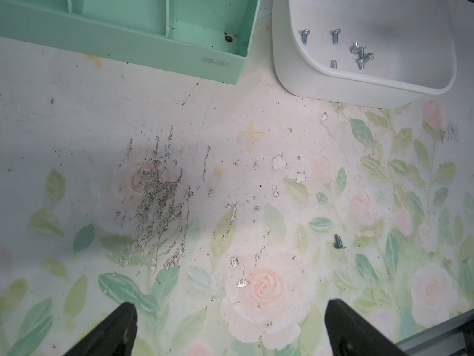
Compared with the jaws, the small screw near [339, 246] is off to the right.
The forward offset of the small screw near [339, 246] from the gripper's fingertips along the gripper's axis is 14.1 centimeters.
